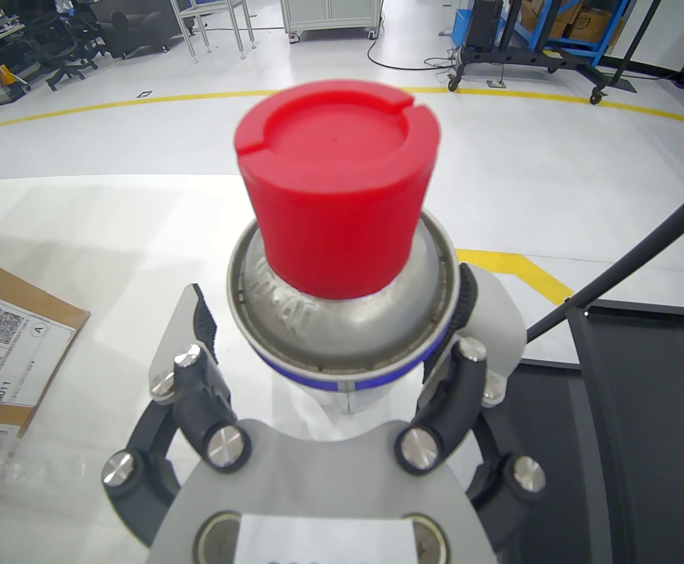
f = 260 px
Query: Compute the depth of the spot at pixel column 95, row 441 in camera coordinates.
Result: 18.9 centimeters.
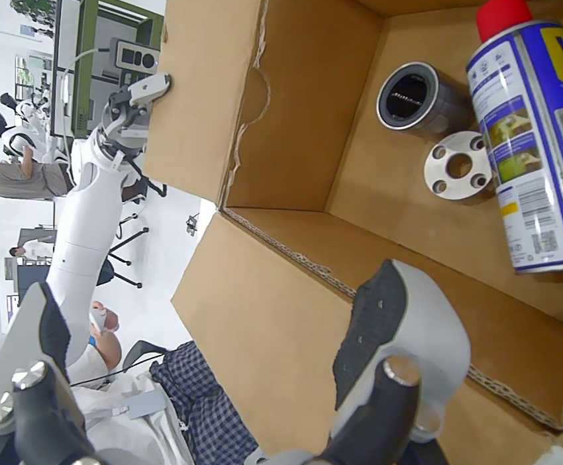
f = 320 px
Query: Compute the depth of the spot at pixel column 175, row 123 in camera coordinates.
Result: 35.9 centimeters.
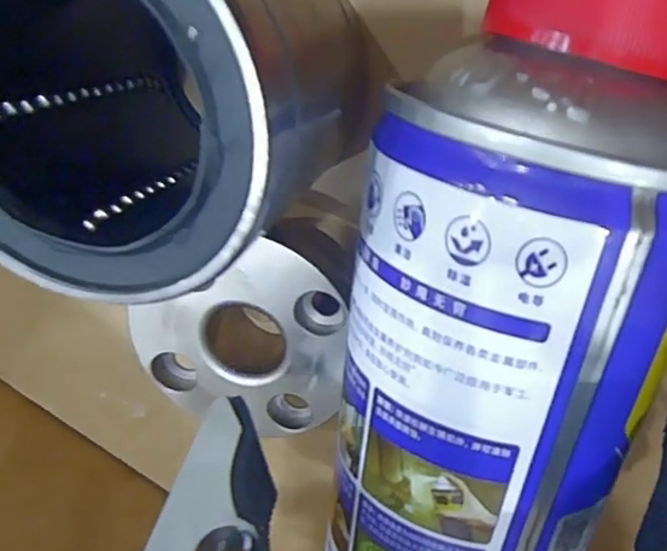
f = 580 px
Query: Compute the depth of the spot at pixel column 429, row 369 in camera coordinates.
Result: 8.9 centimeters.
